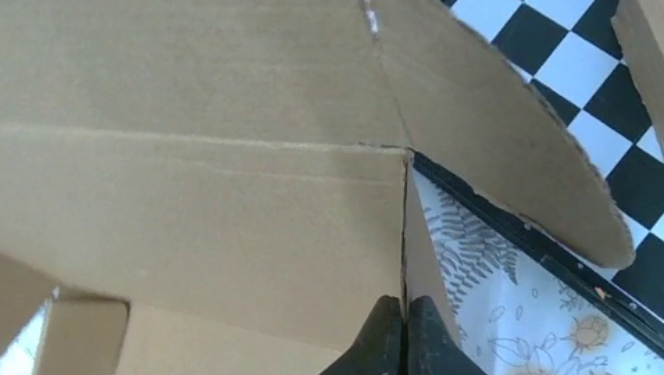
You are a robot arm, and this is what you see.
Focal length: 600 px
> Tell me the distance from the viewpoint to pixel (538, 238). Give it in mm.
about 333 mm
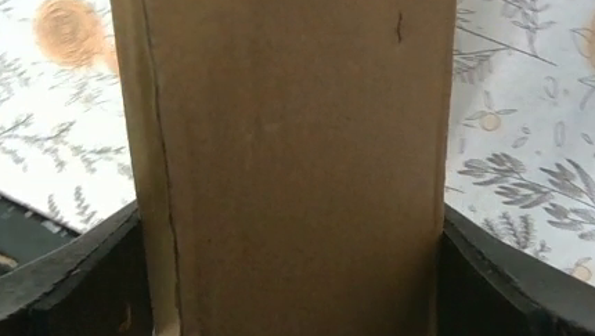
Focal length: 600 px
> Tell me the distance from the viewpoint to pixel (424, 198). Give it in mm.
about 110 mm
